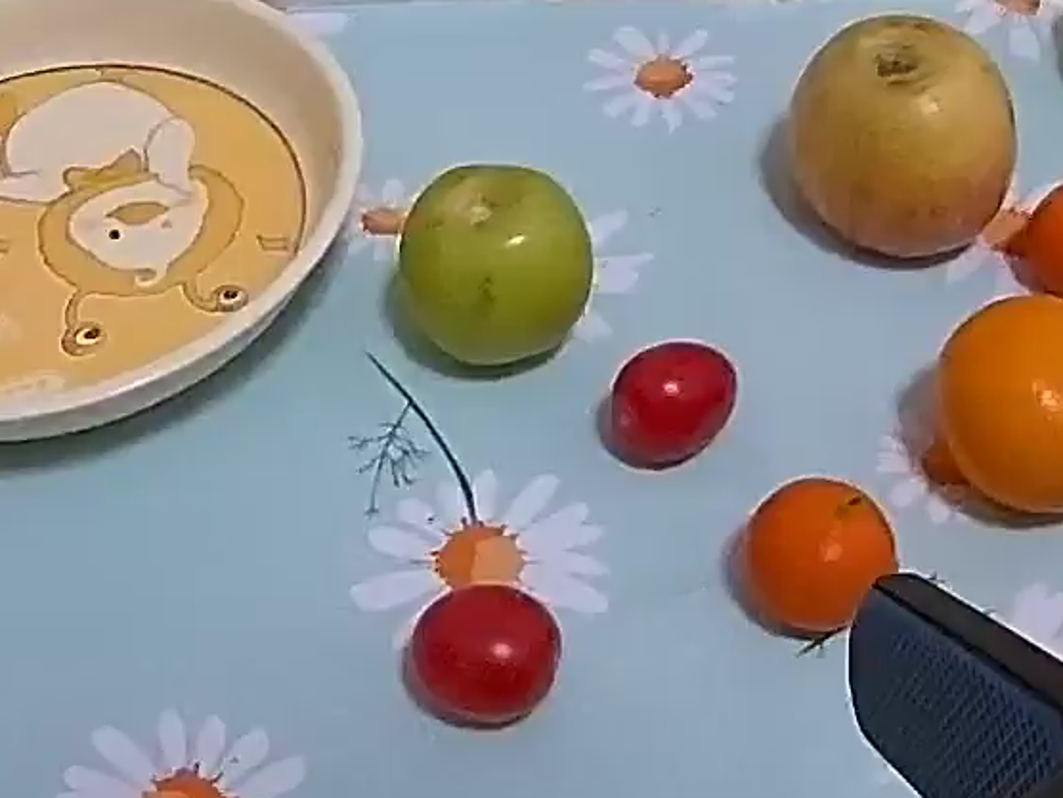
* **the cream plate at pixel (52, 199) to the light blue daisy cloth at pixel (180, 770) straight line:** 20 cm
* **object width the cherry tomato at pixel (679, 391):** 3 cm
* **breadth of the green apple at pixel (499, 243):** 5 cm
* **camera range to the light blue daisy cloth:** 32 cm
